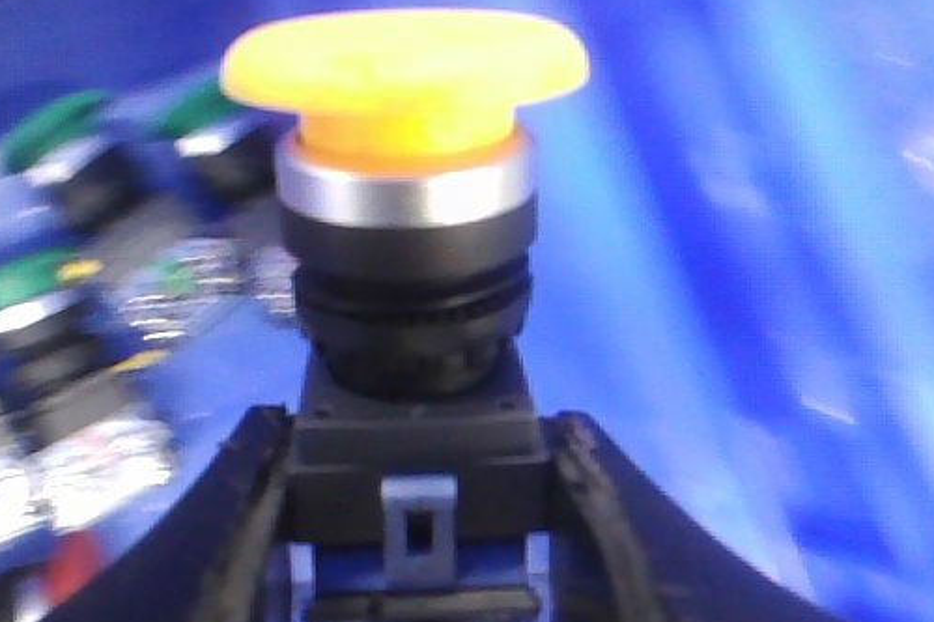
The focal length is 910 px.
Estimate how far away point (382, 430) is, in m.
0.101
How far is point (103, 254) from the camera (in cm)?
23.9
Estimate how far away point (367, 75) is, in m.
0.090
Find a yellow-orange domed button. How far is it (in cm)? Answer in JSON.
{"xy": [395, 90], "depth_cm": 9.0}
